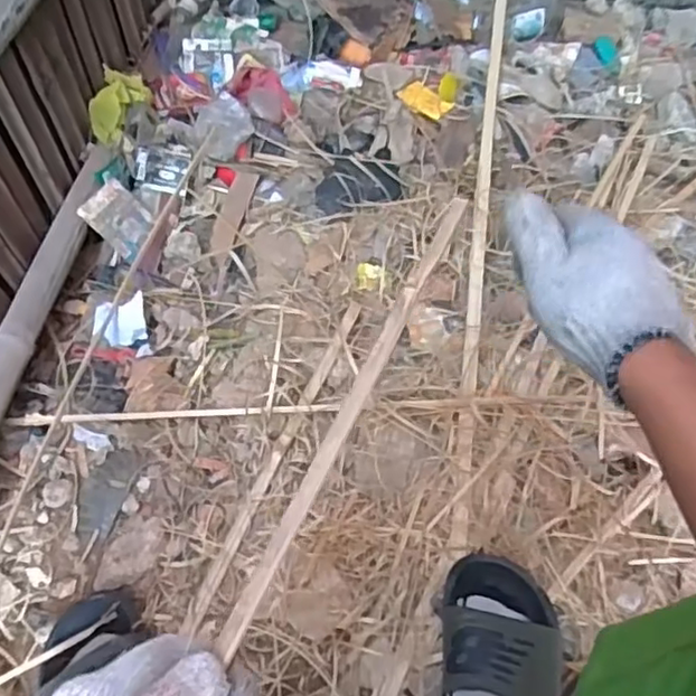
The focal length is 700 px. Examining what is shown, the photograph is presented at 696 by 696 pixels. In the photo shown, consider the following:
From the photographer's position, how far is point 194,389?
883 mm

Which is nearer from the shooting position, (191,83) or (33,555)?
(33,555)

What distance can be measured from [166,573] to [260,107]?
668 mm

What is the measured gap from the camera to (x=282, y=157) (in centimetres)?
102.2

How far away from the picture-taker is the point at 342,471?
2.721ft

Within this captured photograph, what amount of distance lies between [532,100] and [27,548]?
0.96 metres

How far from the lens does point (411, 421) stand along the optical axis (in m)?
0.83

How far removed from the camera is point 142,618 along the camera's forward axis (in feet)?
2.47

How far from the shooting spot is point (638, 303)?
39.9 cm

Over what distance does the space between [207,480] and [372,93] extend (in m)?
0.63

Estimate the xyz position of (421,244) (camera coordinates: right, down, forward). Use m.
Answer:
(0.098, -0.138, 0.936)

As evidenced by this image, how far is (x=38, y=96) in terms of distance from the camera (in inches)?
33.72

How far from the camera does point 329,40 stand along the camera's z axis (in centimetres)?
111.0

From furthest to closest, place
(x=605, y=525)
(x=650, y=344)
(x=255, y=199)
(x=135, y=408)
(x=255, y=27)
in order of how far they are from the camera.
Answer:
(x=255, y=27)
(x=255, y=199)
(x=135, y=408)
(x=605, y=525)
(x=650, y=344)

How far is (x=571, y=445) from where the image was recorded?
0.84 metres

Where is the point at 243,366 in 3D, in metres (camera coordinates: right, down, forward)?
(-0.132, 0.023, 0.882)

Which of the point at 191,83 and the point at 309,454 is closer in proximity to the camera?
the point at 309,454

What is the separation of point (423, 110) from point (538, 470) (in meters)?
0.57

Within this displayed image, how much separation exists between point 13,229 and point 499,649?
2.380 ft

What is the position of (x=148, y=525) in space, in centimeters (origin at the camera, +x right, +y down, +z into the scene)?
(-22.4, 19.9, 78.7)

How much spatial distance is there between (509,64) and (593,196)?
0.938ft

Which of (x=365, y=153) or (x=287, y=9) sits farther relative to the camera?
(x=287, y=9)

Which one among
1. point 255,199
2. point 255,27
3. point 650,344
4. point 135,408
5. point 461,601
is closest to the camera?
point 650,344
